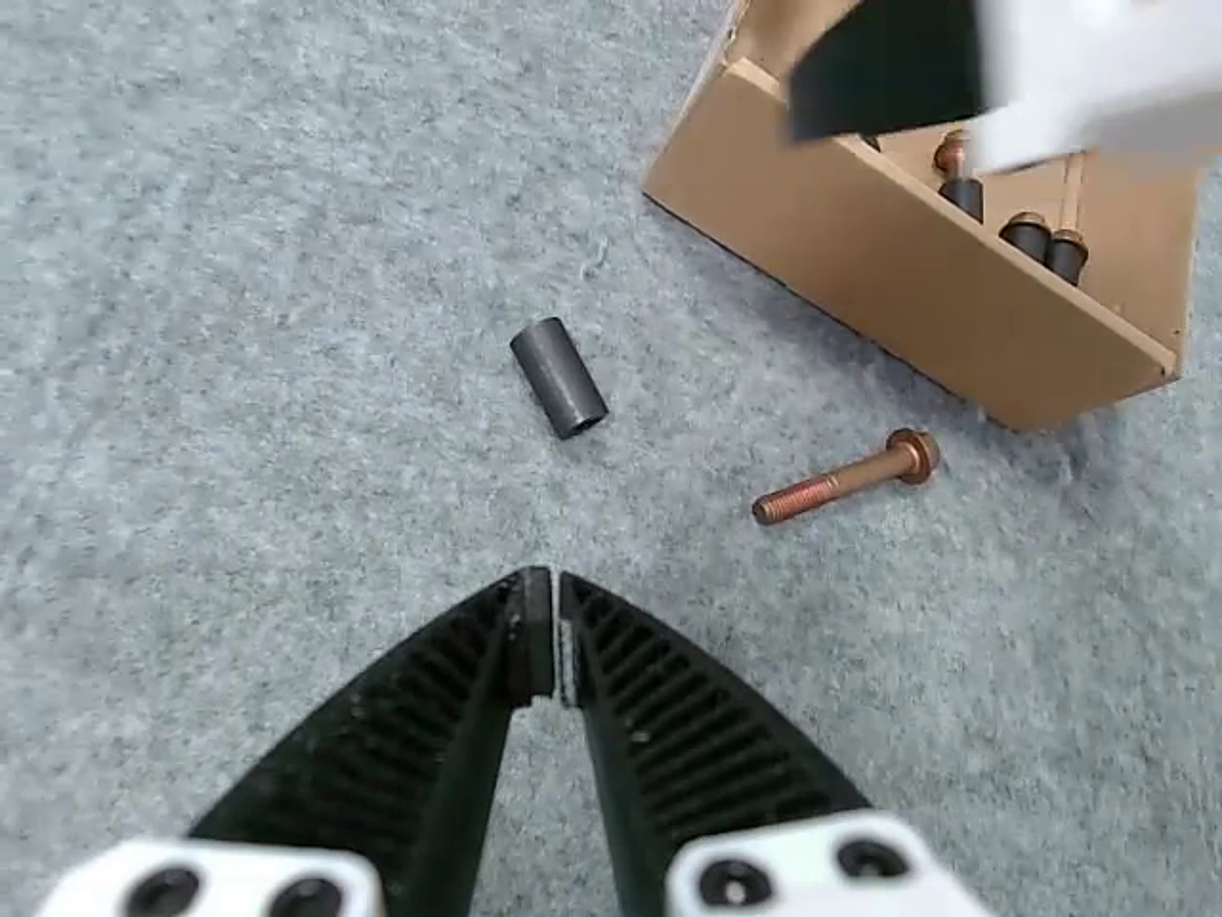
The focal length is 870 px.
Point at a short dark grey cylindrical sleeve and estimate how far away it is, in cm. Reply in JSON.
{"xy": [556, 375], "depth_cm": 25.3}
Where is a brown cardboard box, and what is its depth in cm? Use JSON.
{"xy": [900, 268], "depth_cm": 27.6}
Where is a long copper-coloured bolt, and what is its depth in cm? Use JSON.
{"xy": [842, 484], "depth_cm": 27.8}
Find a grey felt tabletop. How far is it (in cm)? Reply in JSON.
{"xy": [230, 287], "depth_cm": 24.7}
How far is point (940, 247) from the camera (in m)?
0.26
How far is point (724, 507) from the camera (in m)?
0.27
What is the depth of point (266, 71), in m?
0.28
